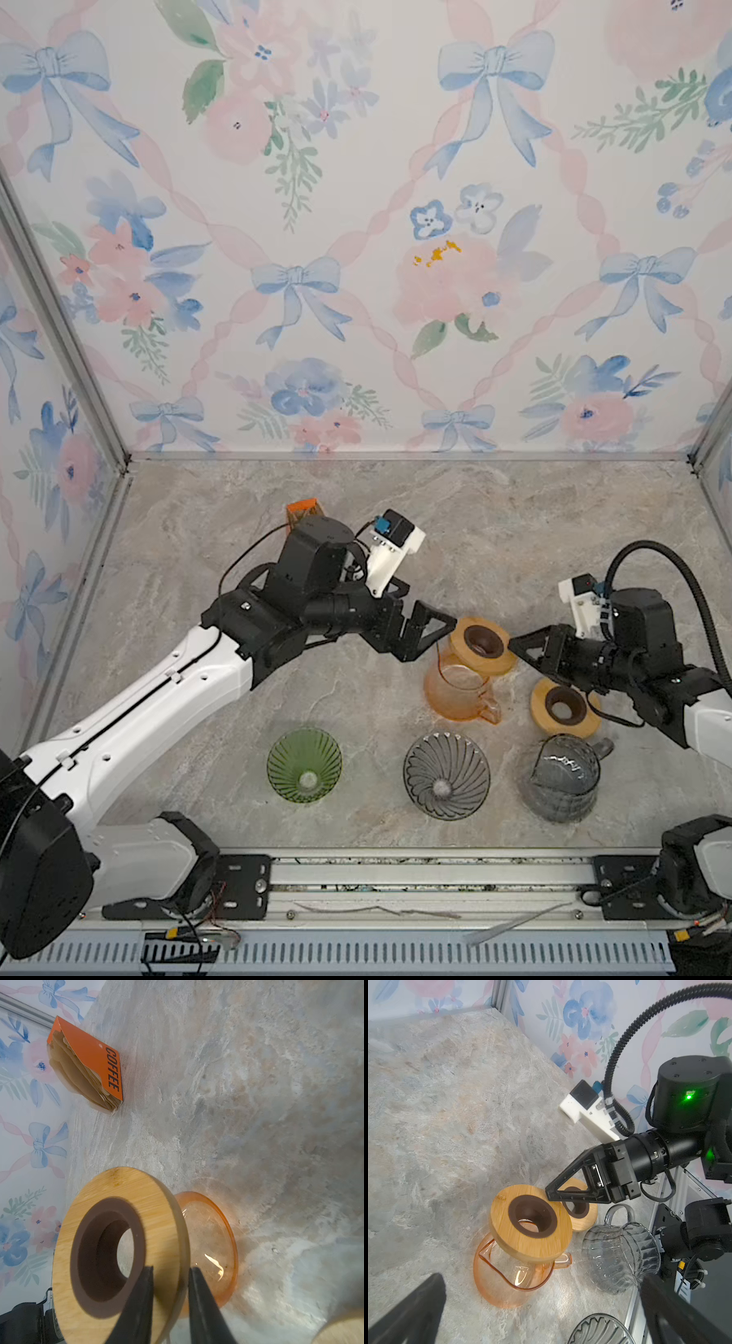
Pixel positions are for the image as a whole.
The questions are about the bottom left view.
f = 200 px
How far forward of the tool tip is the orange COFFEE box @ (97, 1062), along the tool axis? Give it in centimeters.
32.8 cm
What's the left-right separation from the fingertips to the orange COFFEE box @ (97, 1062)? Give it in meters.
0.123 m to the left
